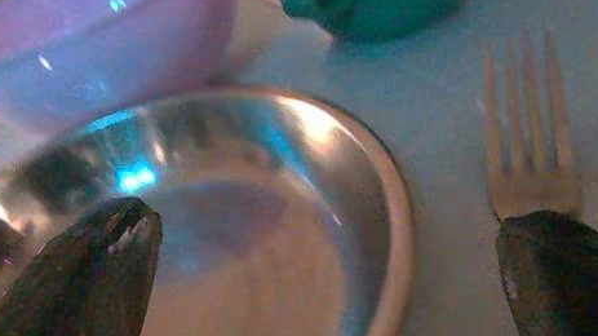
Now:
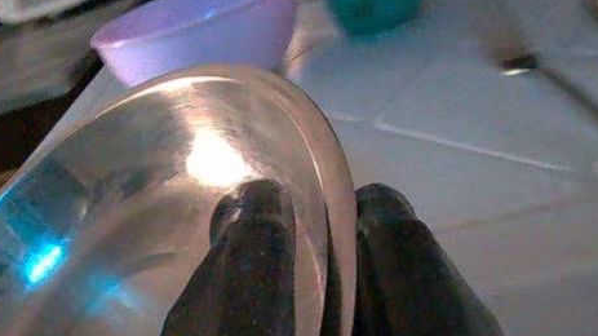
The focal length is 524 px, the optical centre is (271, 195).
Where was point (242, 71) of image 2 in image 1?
moved
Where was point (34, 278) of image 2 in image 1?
out of view
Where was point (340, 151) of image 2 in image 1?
moved
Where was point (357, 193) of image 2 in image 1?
on the gripper
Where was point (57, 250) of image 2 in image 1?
out of view
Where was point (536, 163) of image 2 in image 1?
out of view
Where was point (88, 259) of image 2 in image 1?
out of view
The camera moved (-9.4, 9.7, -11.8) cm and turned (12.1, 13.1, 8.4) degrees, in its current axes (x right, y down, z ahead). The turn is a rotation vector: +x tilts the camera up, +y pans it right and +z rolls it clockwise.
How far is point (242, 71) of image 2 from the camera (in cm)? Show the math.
Match in image 1: it moved, so can't triangulate
Estimated depth ≈ 14.3 cm
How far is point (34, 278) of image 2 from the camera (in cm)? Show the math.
Match in image 1: out of view, so can't triangulate
Estimated depth ≈ 18.0 cm
